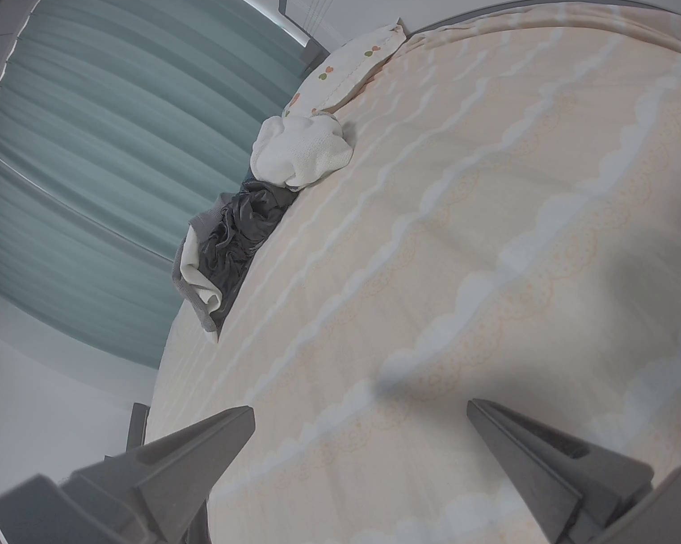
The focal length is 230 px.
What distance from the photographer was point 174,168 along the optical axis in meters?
1.255

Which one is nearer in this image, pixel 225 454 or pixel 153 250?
pixel 225 454

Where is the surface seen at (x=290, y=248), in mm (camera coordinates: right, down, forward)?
(-66, -31, 307)

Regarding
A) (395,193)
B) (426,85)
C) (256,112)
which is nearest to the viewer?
(395,193)

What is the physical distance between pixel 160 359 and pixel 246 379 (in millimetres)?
2861

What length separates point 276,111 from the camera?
49.60 inches

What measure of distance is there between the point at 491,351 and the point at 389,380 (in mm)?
55

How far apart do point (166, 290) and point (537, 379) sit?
7.502 ft

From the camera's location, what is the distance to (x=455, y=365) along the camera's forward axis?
0.305 ft

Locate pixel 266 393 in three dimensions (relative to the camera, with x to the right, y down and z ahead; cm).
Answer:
(-7.1, 11.3, 19.6)

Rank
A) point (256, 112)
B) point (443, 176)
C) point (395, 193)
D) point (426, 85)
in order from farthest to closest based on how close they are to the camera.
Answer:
point (256, 112) → point (426, 85) → point (395, 193) → point (443, 176)

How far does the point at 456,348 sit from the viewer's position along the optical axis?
9.6 cm

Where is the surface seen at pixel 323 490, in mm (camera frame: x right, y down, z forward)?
(-12, 132, 105)

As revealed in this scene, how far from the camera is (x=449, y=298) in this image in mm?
110

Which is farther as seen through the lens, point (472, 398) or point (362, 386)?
point (362, 386)

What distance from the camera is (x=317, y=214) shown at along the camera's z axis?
0.960 feet

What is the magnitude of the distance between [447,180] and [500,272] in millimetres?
85

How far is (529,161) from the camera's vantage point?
0.343 feet

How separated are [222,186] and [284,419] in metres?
1.618

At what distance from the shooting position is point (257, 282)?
0.351m

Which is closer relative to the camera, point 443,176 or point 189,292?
point 443,176

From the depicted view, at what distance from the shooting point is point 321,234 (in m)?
0.258

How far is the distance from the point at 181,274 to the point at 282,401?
0.333m
